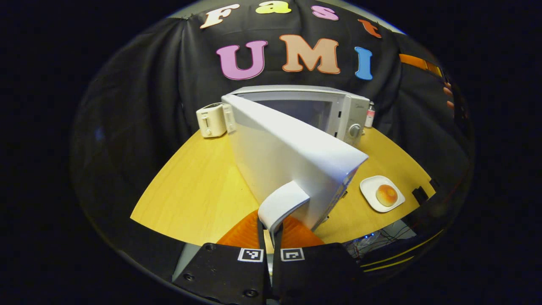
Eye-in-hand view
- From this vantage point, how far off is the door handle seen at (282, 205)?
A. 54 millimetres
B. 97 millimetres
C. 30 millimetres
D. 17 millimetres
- B.
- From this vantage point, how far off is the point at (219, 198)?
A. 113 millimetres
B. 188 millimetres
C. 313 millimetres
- C.
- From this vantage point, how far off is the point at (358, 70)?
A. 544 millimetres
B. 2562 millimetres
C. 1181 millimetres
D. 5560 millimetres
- A.
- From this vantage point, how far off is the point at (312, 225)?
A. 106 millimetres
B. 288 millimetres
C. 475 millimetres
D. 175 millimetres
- A.
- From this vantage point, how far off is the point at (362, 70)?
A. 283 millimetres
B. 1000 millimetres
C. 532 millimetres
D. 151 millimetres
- C.
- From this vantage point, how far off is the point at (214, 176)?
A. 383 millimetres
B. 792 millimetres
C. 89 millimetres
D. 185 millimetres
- A.
